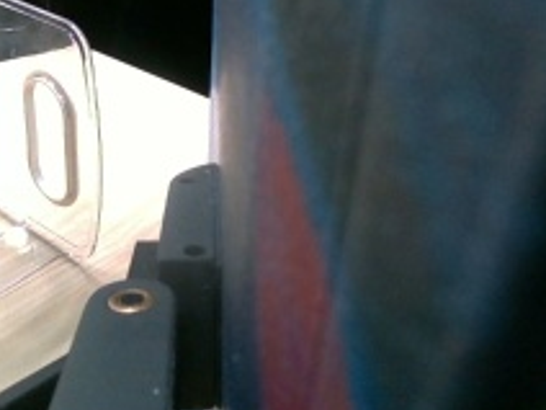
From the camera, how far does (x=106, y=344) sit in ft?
0.24

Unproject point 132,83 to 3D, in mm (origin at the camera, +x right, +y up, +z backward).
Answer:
(-149, 128, -573)

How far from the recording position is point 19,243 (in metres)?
0.33

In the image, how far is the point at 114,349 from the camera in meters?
0.07

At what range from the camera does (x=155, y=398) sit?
6.4 centimetres

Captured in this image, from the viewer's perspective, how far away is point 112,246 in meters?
0.35

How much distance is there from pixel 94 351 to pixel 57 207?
26.8 centimetres

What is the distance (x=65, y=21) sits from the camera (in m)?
0.25

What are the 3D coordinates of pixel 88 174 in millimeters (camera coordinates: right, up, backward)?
(-99, 17, -291)

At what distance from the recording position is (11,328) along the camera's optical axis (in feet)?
0.92

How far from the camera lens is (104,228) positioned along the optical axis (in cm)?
36.6

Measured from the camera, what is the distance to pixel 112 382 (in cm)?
6.6

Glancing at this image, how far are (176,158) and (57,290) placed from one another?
0.18m

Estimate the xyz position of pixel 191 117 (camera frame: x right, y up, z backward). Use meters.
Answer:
(-0.080, 0.085, -0.536)
